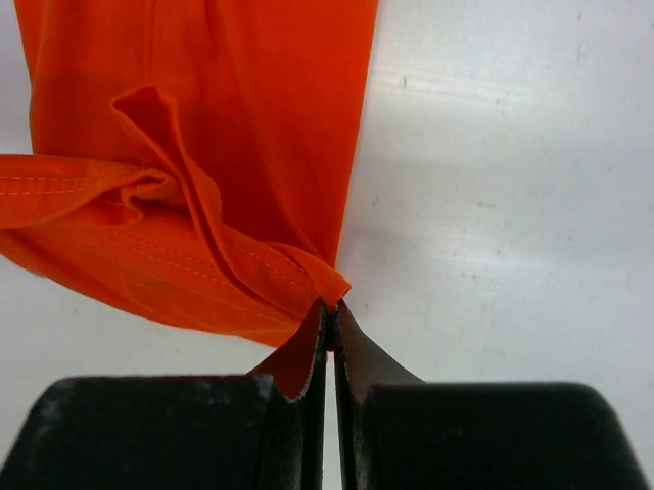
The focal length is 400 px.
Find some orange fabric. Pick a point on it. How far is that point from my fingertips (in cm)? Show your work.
Where the fingertips would meet: pixel (331, 299), depth ≈ 14.9 cm
Orange fabric: pixel (178, 194), depth ≈ 15.5 cm
Forward = object depth - fingertip depth = 15.5 - 14.9 = 0.6 cm
Right of the fingertips ≈ -5.9 cm
Down from the fingertips ≈ -4.0 cm
Total distance = √(forward² + right² + down²) = √(0.6² + (-5.9)² + (-4.0)²) = 7.2 cm
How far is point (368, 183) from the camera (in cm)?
23.1
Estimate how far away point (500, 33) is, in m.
0.202
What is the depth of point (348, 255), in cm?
24.6
